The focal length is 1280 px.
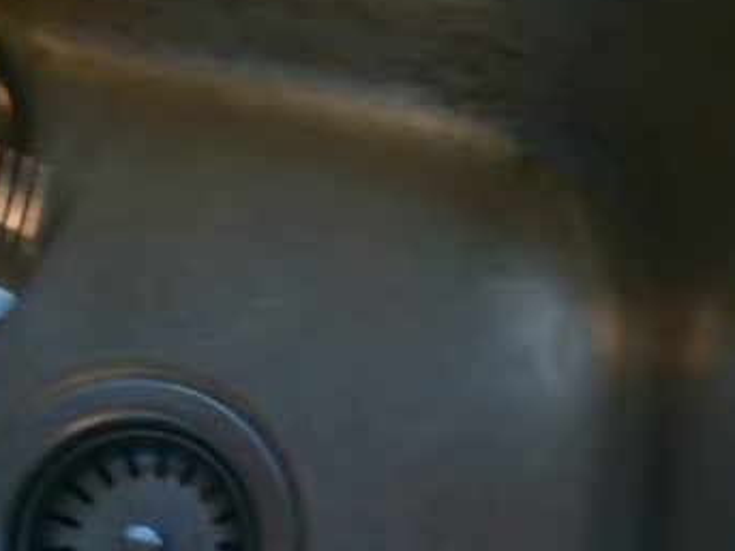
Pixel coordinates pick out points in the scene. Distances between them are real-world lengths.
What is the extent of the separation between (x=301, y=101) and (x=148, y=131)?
0.040m

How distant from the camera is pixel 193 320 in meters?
0.328

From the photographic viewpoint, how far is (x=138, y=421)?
32.2cm

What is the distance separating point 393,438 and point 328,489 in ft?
0.065

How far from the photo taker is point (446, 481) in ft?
1.040

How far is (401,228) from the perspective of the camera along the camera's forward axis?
0.332 m

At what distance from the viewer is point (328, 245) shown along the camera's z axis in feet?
1.089

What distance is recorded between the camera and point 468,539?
0.313 m

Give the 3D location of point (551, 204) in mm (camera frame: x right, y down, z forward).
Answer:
(48, -18, 330)

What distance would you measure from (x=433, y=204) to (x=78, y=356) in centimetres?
9.6

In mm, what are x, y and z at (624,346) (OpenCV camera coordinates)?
(65, 18, 320)

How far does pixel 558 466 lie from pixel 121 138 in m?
0.141

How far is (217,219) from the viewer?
0.335 metres

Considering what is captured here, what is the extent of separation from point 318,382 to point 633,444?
79 mm

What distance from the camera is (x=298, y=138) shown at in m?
0.339

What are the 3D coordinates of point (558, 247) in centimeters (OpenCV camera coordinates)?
(4.9, -0.7, 33.0)

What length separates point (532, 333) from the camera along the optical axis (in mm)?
325

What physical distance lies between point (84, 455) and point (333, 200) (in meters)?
0.087
